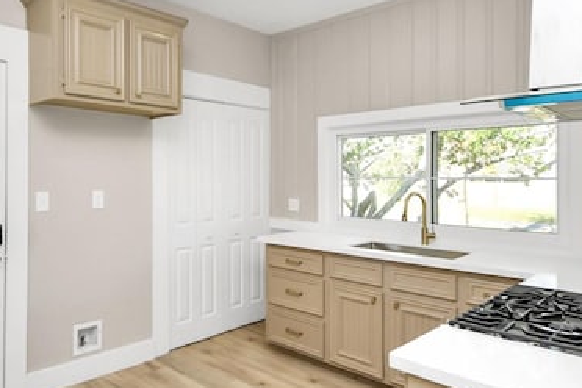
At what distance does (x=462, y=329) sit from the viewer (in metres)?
1.45

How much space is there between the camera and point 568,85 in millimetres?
1567

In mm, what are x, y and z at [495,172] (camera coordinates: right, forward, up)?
(1329, 3161, 145)

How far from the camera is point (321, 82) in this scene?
3.89 m

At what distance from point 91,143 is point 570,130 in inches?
114

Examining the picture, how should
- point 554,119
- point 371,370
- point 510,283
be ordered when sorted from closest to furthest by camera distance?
1. point 554,119
2. point 510,283
3. point 371,370

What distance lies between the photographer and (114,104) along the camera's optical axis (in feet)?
8.65

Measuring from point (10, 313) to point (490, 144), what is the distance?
317 cm

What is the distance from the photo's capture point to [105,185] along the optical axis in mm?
2961

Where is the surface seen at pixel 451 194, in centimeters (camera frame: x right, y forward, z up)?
(112, 336, 0)

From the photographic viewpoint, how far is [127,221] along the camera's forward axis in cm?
310

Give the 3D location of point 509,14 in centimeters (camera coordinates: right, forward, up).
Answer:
(135, 298, 113)

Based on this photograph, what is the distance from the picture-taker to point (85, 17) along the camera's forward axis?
2447 mm

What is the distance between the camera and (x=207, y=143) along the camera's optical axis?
3.66 meters

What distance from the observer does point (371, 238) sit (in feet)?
11.8

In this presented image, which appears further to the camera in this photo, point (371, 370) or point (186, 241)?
point (186, 241)

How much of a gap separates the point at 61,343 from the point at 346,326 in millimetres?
1824

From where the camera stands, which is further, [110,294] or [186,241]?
[186,241]

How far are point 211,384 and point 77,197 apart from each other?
1468 mm

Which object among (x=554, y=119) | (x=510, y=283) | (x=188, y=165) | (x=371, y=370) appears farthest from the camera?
(x=188, y=165)

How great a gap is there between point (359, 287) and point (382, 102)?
142cm

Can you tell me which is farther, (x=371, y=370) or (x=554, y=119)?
(x=371, y=370)

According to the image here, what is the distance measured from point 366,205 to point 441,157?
70 cm
